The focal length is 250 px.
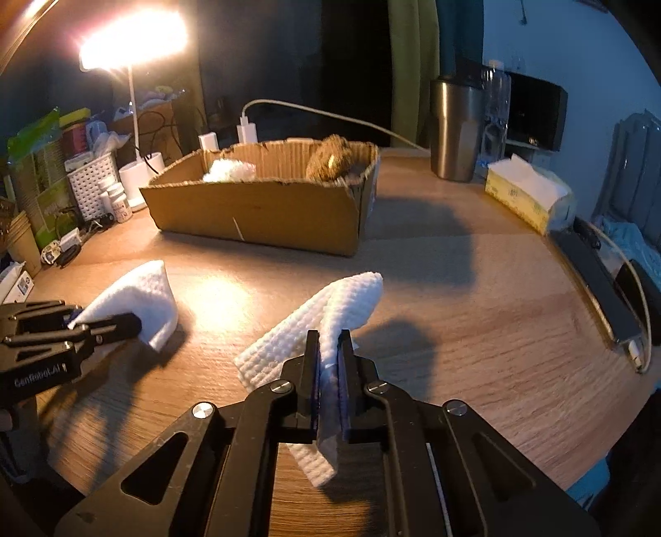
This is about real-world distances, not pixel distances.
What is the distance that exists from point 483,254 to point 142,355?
0.30 m

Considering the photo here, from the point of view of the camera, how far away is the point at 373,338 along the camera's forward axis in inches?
6.03

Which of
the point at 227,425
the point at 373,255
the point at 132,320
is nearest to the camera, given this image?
the point at 227,425

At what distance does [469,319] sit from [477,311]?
0.01 metres

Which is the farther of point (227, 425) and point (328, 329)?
point (328, 329)

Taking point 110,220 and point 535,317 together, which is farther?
point 110,220

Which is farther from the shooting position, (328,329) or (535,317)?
(535,317)

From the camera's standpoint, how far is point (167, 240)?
0.851ft

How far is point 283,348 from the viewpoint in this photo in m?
0.13

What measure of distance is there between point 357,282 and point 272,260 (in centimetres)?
10.8

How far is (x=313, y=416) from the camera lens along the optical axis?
0.228 feet

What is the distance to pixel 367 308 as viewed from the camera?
0.437 ft

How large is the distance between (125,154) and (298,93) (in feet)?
1.97

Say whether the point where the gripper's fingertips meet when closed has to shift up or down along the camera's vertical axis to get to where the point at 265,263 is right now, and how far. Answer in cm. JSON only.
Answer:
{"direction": "up", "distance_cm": 4.2}

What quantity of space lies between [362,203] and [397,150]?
37.5 centimetres

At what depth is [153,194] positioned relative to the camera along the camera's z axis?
0.742 feet

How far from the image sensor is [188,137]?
48.2cm

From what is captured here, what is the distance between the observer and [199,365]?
141 mm

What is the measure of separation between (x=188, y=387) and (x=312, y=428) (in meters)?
0.11

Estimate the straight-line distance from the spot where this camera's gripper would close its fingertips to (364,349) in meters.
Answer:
0.03

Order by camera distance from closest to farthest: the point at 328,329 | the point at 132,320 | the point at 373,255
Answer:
the point at 328,329 → the point at 132,320 → the point at 373,255

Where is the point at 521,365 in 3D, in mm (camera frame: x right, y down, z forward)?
(126, 62, 121)

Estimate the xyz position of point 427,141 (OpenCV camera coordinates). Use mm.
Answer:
(398, -507, 860)

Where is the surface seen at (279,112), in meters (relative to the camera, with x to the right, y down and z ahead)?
(-0.157, -0.529, 0.727)

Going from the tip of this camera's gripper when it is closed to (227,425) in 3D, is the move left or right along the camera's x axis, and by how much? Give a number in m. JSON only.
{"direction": "left", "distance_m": 0.031}

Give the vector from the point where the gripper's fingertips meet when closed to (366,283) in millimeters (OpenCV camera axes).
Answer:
(20, -29, 7)

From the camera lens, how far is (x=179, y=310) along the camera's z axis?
6.97 inches
